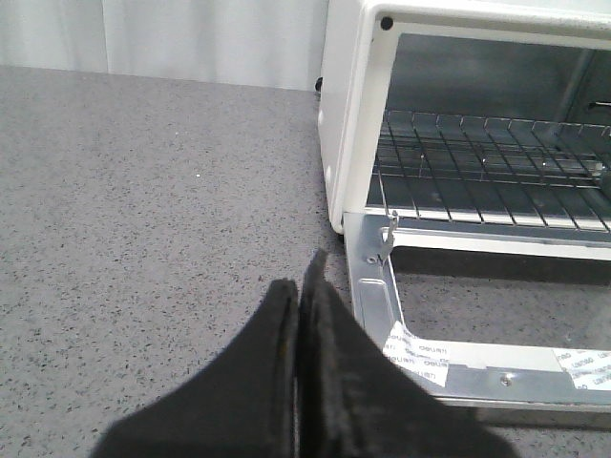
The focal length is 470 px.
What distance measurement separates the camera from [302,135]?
23.35 inches

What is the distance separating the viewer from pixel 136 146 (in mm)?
530

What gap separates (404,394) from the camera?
70 mm

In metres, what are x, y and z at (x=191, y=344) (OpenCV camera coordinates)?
(-0.076, 0.091, 0.310)

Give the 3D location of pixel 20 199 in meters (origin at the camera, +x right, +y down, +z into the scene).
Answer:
(-0.259, -0.007, 0.429)

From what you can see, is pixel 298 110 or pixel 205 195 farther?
pixel 298 110

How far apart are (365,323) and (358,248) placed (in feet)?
0.232

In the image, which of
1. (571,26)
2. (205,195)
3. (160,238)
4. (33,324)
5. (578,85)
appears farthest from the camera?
(578,85)

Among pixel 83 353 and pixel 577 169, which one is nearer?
pixel 83 353

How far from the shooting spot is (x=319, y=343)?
0.089m

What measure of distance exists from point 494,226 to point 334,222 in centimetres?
12.9

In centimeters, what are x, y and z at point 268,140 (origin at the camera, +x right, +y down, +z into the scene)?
(-4.6, -8.2, 57.3)

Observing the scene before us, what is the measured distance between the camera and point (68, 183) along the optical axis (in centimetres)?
45.7

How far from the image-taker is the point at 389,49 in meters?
0.300

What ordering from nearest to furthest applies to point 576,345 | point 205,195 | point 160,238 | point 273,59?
point 576,345
point 160,238
point 205,195
point 273,59

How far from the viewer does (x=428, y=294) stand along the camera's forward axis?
36.8 cm

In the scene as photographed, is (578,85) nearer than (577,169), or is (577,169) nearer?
(577,169)

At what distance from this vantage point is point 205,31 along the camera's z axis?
0.673m

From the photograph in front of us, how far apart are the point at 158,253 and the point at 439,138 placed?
354 millimetres

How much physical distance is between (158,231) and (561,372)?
317mm

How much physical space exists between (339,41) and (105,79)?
0.432 m

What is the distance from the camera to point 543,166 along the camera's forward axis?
52.2cm

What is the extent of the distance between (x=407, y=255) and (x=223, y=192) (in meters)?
0.190
